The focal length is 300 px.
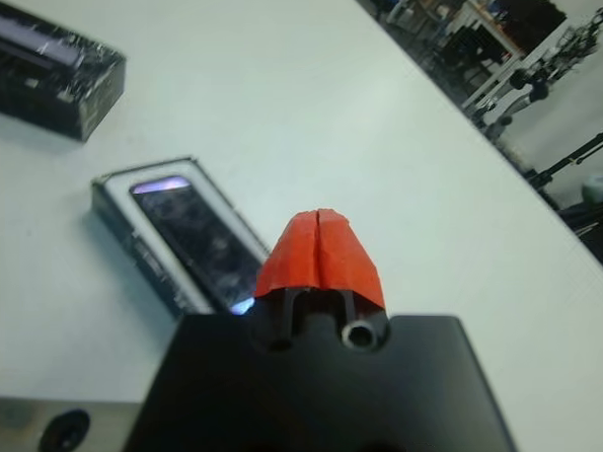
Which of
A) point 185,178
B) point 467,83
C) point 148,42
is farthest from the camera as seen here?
point 467,83

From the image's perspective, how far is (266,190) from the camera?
19.9 cm

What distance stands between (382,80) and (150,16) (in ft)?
0.933

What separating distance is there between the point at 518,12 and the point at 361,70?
3555mm

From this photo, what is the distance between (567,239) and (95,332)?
0.570 meters

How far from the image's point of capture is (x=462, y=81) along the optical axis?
3.248 metres

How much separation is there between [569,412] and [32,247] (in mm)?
357

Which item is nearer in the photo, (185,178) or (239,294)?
(239,294)

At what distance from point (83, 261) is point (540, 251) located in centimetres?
44.9

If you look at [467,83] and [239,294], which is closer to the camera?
[239,294]

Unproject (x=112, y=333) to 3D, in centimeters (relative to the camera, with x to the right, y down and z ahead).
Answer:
(-7.2, 4.1, 11.6)

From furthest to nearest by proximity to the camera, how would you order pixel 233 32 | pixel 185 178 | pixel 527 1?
pixel 527 1 → pixel 233 32 → pixel 185 178

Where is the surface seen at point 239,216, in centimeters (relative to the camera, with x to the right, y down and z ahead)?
(-3.0, -0.5, 15.0)

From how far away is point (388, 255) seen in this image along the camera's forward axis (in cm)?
21.9

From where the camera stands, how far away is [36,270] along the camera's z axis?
117 millimetres

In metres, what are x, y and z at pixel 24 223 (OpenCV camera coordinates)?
(-0.111, -0.001, 0.125)

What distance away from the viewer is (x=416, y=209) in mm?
274

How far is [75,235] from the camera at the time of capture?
130 mm

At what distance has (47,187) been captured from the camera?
0.449ft

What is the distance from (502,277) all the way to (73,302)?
324 millimetres

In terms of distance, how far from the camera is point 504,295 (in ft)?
0.865

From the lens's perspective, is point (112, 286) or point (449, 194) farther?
point (449, 194)

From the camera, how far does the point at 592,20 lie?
2.047m
